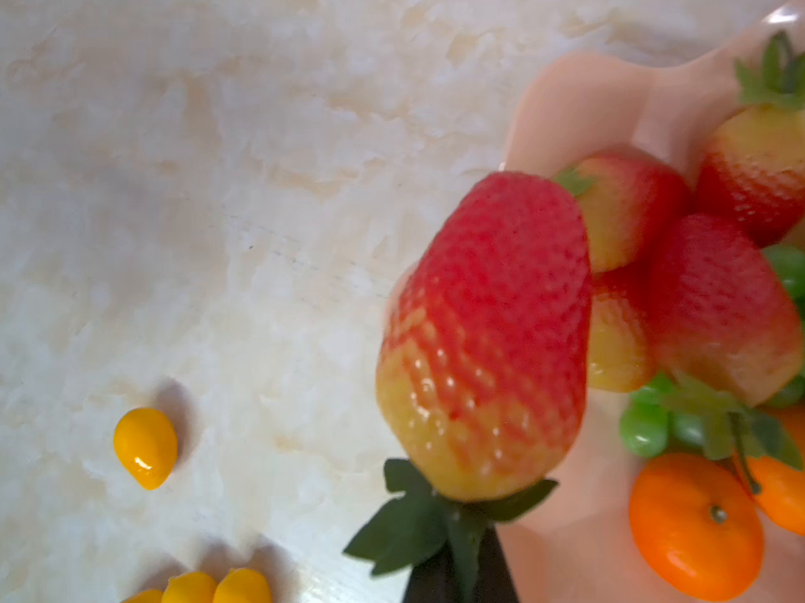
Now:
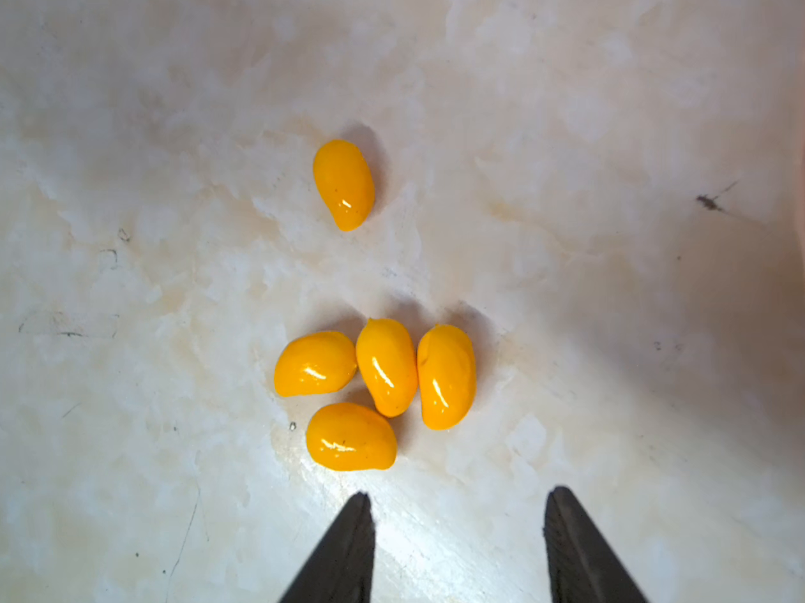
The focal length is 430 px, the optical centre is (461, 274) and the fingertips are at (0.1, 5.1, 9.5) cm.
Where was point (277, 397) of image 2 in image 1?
out of view
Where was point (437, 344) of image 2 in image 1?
[222, 601]
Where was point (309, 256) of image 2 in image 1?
[132, 511]
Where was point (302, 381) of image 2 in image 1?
out of view
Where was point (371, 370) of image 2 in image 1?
out of view
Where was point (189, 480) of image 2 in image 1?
out of view
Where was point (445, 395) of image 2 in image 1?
out of view
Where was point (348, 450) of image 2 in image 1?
out of view
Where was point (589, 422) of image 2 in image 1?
out of view
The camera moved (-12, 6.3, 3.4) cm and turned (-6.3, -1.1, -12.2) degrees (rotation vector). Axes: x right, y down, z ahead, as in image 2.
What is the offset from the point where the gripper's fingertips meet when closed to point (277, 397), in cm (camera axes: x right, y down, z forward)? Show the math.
In image 1: out of view, so can't triangulate
Estimated depth ≈ 20.9 cm
Right of the camera ≈ -8.9 cm
Down from the camera ≈ 5.6 cm
Offset = (right, down, depth) − fingertips = (-8.9, 5.6, 20.9) − (0.1, 5.1, 9.5) = (-9.0, 0.5, 11.4) cm
Between the fingers? no
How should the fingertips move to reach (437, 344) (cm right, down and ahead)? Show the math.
In image 1: (222, 601)
Lens distortion: small
With the camera's turn undone = (222, 601) rotated by (6.3, 1.1, 12.2) degrees = (194, 478)
Shift in x = 194 − 437 = -243 px
Pixels from centre = 194 − 461 = -267 px
Depth = (focal length × move right − pixels from centre × move ahead) / shift = (430 × (-12) − (-267) × 3.4) / (-243) = (-5160 − (-907.8)) / (-243) = -4252.2 / (-243) = 17.5 cm
Right of the camera ≈ -1.0 cm
Down from the camera ≈ 2.7 cm
Offset = (right, down, depth) − fingertips = (-1.0, 2.7, 17.5) − (0.1, 5.1, 9.5) = (-1.1, -2.4, 8.0) cm
Between the fingers? no
